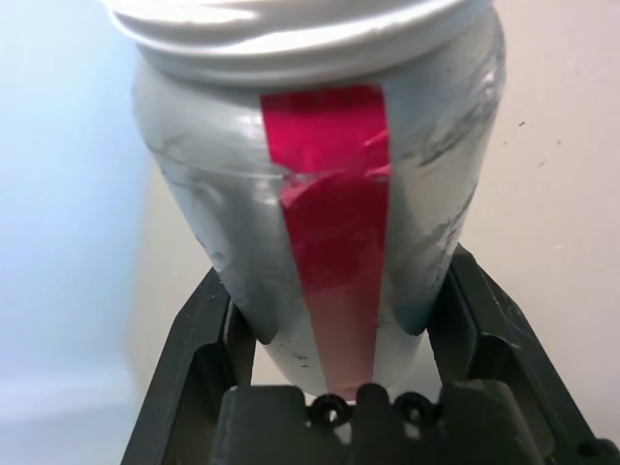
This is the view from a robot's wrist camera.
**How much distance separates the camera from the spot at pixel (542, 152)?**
176 mm

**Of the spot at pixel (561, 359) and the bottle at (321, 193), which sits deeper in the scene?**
The spot at pixel (561, 359)

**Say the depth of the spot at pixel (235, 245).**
61 mm

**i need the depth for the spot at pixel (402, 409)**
61 mm

